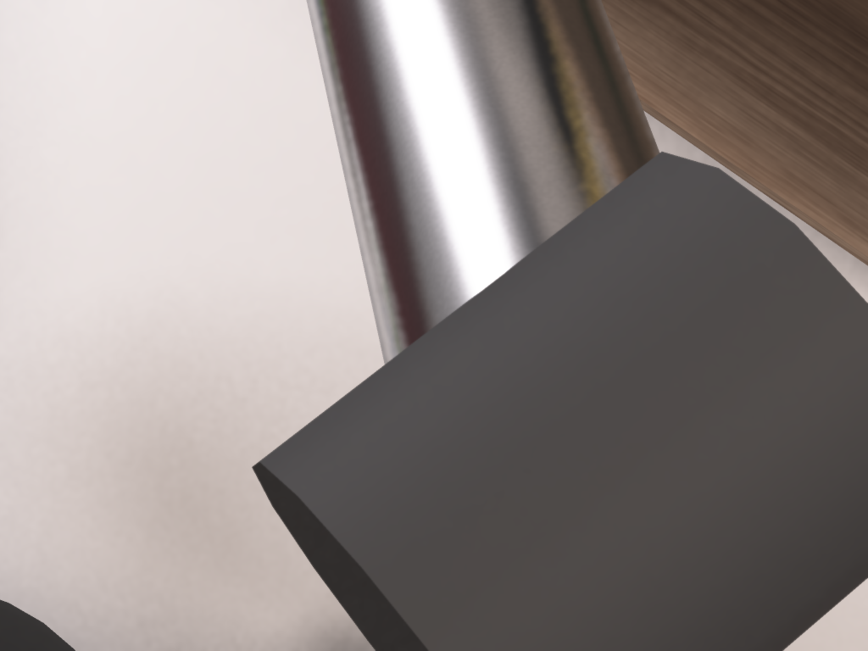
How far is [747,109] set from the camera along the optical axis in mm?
782

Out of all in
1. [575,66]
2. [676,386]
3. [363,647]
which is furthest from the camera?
[363,647]

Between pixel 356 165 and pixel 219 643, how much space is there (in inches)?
18.66

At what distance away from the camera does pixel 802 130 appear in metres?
0.780

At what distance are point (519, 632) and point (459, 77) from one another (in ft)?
0.287

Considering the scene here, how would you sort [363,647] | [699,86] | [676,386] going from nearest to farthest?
[676,386] < [363,647] < [699,86]

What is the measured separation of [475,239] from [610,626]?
0.057 m

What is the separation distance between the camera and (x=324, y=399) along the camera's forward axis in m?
0.749

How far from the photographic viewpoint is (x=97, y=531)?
73.1 cm

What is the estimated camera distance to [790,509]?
8.51 inches

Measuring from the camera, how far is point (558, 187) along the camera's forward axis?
9.67 inches

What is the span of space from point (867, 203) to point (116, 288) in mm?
307

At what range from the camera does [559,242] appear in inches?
9.23

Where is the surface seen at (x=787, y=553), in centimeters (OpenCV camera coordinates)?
(4.1, 2.6, 21.9)

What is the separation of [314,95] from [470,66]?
532 mm

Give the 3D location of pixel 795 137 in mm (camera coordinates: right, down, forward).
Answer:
(149, -78, 779)

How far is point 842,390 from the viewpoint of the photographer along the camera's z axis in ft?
0.713

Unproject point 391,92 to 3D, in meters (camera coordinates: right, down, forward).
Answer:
(-0.006, -0.033, 0.268)

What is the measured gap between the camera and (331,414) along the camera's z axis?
0.228m

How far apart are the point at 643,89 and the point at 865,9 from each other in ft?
0.336

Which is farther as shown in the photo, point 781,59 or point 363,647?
point 781,59

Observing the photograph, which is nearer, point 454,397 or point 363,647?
point 454,397

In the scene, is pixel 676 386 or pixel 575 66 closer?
pixel 676 386
